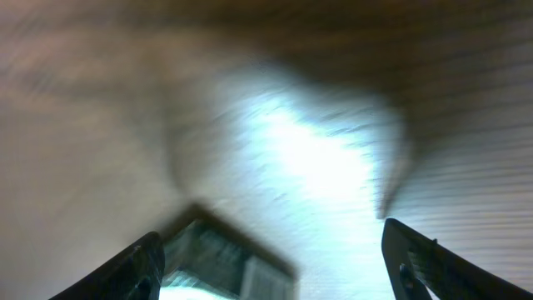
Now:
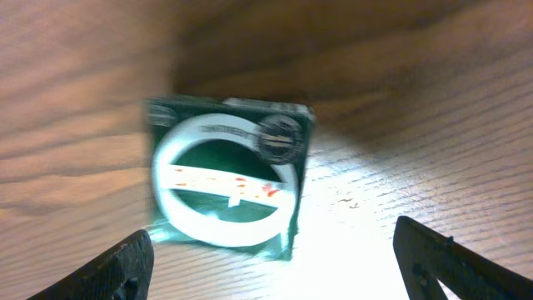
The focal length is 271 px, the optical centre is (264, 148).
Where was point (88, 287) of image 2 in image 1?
on the gripper
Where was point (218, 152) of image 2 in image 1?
moved
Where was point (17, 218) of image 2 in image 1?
[38, 97]
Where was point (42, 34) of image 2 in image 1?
out of view
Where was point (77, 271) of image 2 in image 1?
on the gripper
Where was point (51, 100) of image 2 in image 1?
out of view
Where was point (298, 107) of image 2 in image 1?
out of view
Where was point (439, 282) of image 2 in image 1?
on the gripper
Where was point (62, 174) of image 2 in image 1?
[118, 20]
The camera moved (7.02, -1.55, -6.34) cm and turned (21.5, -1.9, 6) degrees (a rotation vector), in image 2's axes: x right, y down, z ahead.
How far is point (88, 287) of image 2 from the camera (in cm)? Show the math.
In image 1: it moves with the camera, so can't triangulate
Depth by eye ≈ 6.1 cm
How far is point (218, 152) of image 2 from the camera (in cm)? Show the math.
In image 1: it moved, so can't triangulate
Depth by eye ≈ 10.1 cm
